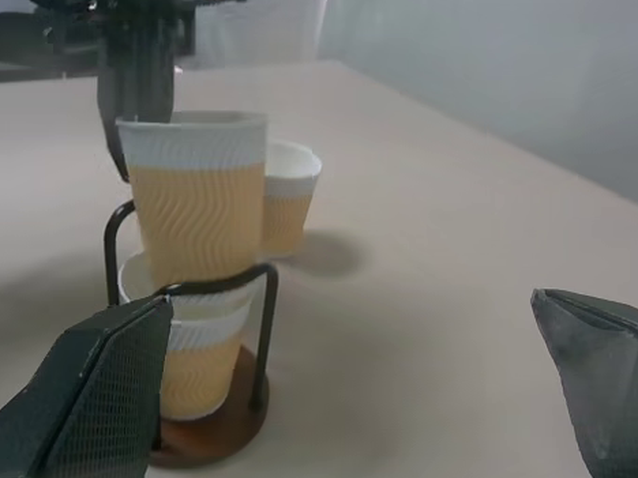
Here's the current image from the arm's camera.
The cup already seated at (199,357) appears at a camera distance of 0.263 m.
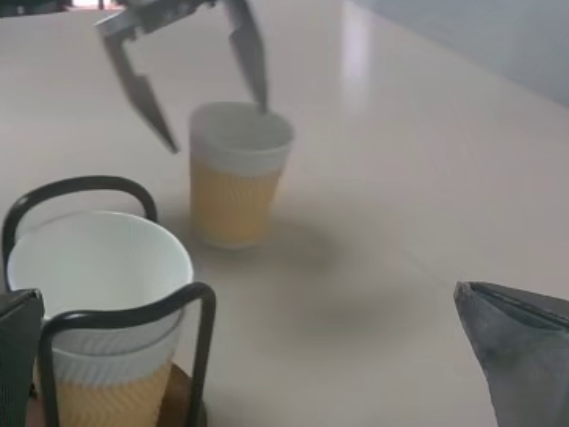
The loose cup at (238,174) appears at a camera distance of 0.390 m.
